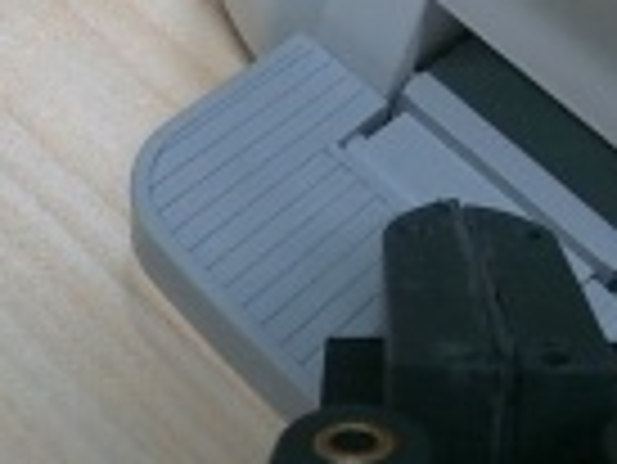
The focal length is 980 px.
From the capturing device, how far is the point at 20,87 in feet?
0.46

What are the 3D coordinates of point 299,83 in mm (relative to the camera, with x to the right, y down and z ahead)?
(-1, -20, 132)

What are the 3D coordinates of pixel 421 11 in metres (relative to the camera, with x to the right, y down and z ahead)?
(0.014, -0.027, 0.118)

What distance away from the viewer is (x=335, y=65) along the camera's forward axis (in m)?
0.13

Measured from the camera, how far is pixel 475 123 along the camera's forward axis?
0.385 feet

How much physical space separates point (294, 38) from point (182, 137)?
0.02 m

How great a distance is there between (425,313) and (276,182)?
0.05 metres

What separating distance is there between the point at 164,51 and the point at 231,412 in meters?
0.06

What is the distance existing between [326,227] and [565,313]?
4.7 centimetres

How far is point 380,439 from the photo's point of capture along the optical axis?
6.8cm

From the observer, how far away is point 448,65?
0.13 meters

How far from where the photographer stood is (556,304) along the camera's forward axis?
80 mm

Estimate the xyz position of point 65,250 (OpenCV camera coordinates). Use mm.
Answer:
(-30, 2, 125)

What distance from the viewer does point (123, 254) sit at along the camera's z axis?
0.416 ft

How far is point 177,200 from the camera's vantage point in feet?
0.39

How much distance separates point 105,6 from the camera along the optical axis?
0.15 m
